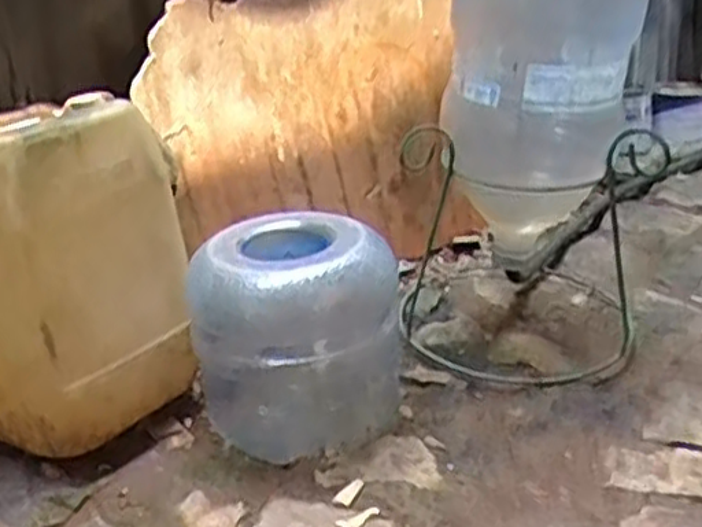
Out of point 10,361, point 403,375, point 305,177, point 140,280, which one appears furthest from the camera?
point 305,177

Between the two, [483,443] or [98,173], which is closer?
[98,173]

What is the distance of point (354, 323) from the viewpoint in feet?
3.537

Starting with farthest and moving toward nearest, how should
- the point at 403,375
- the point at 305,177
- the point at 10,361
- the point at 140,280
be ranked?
the point at 305,177 > the point at 403,375 > the point at 140,280 > the point at 10,361

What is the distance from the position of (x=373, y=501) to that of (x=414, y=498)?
0.048m

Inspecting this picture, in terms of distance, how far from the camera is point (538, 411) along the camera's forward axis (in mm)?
1151

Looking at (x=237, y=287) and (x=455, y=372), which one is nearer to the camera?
(x=237, y=287)

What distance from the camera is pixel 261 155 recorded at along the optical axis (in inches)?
51.49

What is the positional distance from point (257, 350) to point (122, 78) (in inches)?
18.76

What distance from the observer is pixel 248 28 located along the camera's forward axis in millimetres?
1251

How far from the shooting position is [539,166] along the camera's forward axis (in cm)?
111.9

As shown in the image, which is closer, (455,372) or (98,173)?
(98,173)

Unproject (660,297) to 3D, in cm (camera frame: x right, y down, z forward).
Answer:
(48.6, 5.3, 141.5)

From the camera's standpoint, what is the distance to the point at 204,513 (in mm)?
992

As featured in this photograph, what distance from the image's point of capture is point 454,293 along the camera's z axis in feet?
4.629

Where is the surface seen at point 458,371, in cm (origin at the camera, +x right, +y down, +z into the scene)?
(15.0, 15.0, 123.8)

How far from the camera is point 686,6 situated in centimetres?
184.2

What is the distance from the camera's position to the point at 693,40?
6.074 feet

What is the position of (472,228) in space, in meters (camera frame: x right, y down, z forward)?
(0.227, -0.065, 1.662)

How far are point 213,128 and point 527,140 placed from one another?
0.439 m

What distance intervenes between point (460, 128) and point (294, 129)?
32.0cm

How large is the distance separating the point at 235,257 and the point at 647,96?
1132 millimetres

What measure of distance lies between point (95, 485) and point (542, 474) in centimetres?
53.2
